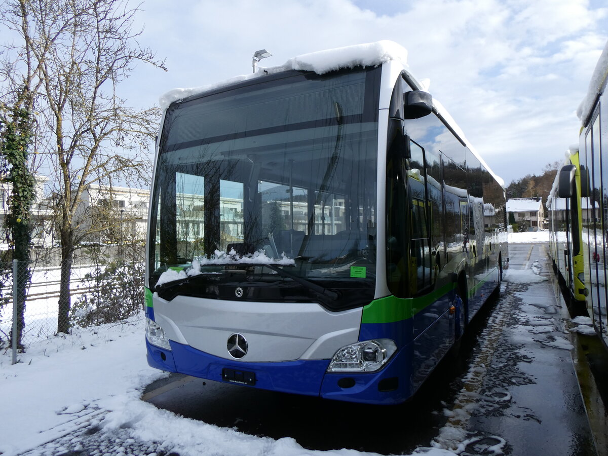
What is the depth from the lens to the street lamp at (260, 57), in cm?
462.9
